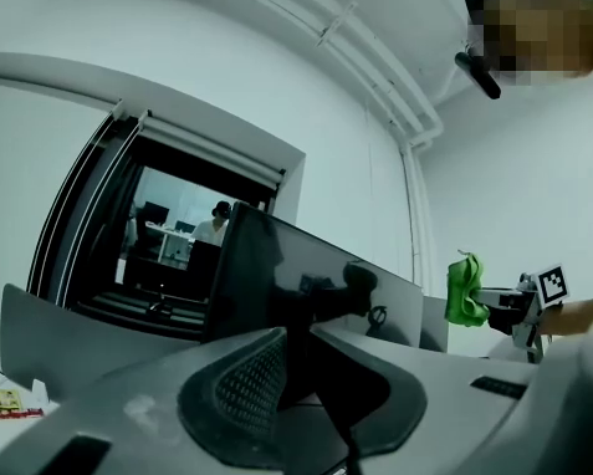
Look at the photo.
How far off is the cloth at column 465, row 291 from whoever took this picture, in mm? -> 282 mm
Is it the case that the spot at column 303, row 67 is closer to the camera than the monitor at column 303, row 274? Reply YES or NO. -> NO
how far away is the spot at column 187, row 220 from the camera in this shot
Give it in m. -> 1.015 m
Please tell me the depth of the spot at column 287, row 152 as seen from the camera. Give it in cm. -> 82.0 cm
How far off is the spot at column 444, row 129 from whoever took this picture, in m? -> 1.582 m
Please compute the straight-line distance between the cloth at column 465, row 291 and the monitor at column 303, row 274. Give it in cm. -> 33.6 cm
